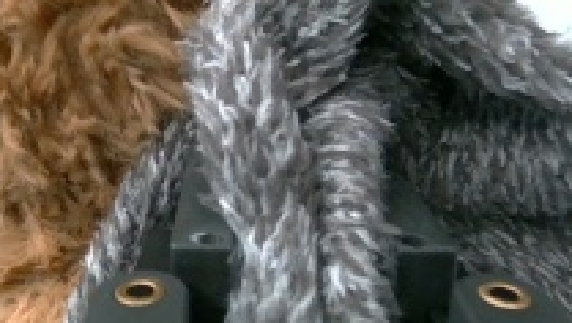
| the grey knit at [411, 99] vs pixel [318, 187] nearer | pixel [318, 187] |
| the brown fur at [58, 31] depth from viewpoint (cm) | 12.0 |
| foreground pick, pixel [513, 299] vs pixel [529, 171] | pixel [513, 299] |
